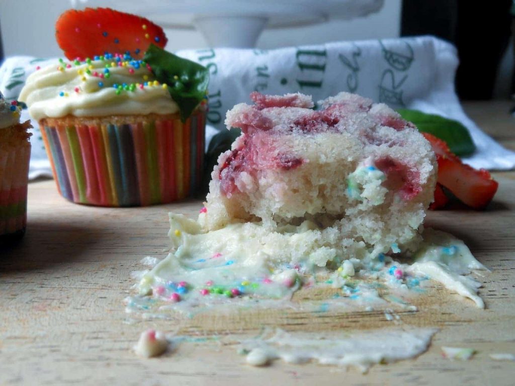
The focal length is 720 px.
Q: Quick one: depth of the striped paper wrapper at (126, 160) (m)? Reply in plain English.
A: The range from the camera to the striped paper wrapper at (126, 160) is 0.293 m.
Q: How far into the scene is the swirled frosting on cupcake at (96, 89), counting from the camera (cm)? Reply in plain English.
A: Relative to the camera, the swirled frosting on cupcake at (96, 89) sits at a depth of 28.0 cm.
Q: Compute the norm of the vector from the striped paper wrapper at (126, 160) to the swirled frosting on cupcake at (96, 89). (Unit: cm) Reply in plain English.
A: The distance of the striped paper wrapper at (126, 160) from the swirled frosting on cupcake at (96, 89) is about 3.1 cm.
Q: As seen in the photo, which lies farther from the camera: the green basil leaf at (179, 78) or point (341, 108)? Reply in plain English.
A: Between point (341, 108) and the green basil leaf at (179, 78), the one that lies farther from the camera is the green basil leaf at (179, 78).
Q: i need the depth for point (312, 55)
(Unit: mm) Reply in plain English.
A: Seen from the camera, point (312, 55) lies at a depth of 399 mm.
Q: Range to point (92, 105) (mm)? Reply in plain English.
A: Point (92, 105) lies at roughly 280 mm from the camera.
